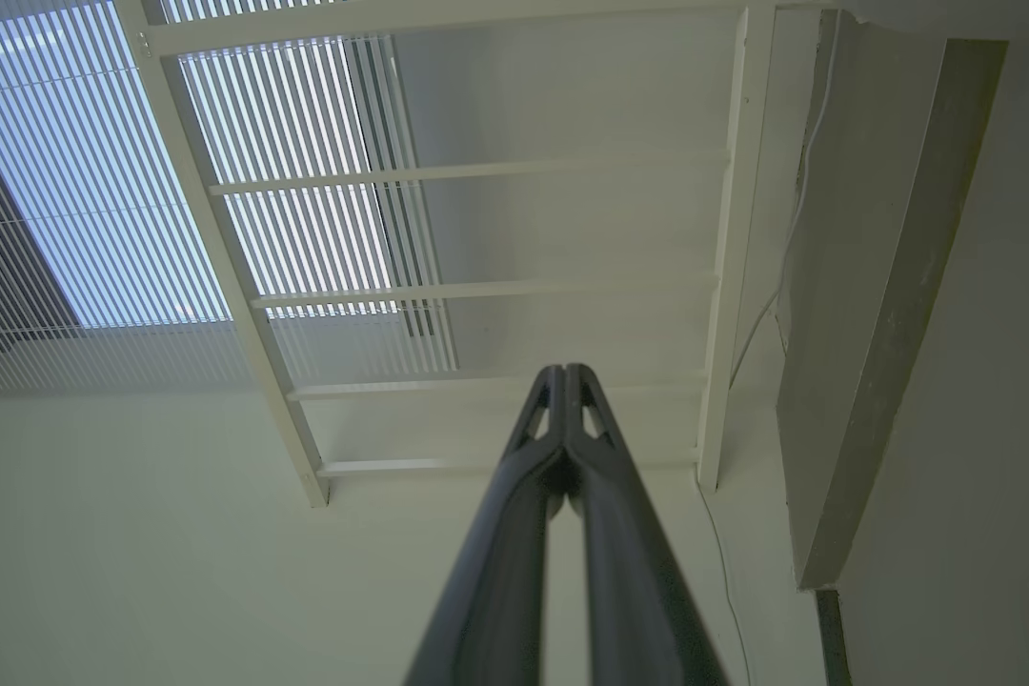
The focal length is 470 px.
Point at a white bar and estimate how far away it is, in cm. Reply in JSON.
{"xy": [413, 177], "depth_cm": 69.6}
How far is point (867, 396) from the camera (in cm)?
68.0
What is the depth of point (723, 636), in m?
0.87
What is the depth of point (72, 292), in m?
1.08
